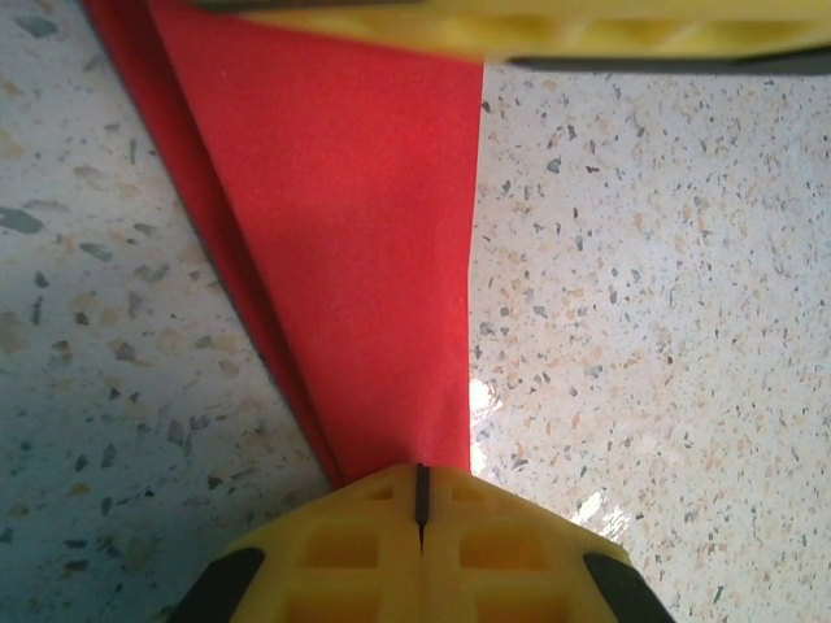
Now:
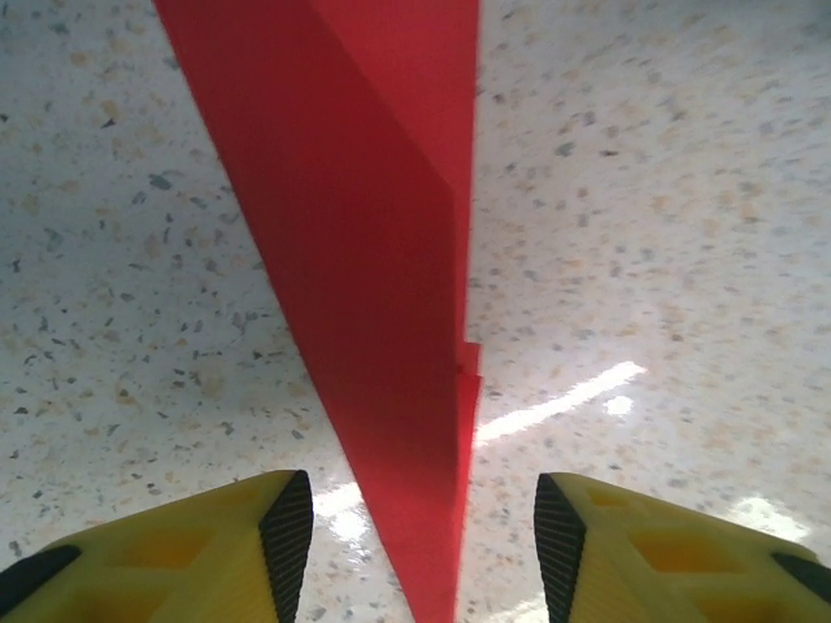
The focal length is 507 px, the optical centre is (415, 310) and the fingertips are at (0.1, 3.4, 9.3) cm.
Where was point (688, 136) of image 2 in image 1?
[651, 152]
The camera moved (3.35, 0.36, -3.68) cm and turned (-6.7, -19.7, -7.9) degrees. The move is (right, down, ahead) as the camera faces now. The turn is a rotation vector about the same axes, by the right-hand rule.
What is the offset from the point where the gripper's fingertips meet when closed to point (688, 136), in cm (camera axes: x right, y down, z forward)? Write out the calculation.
Match in image 1: (651, 152)
Lens distortion: small
With the camera's turn undone = (651, 152) rotated by (6.7, 19.7, 7.9) degrees = (972, 87)
Shift in x = 972 - 688 = 284 px
Pixels from centre = 972 - 415 = 557 px
Depth = (focal length * move right - pixels from centre * move ahead) / shift = (507 * 3.35 - 557 * (-3.68)) / 284 = (1698.45 - (-2049.76)) / 284 = 3748.21 / 284 = 13.2 cm
Right of the camera = (x - centre x) * depth / focal length = (688 - 415) * 13.2 / 507 = 7.1 cm
Down from the camera = (y - centre y) * depth / focal length = (136 - 310) * 13.2 / 507 = -4.5 cm
From the fingertips = (right, down, depth) - fingertips = (7.1, -4.5, 13.2) - (0.1, 3.4, 9.3) = (7.0, -7.9, 3.9) cm
Between the fingers? no
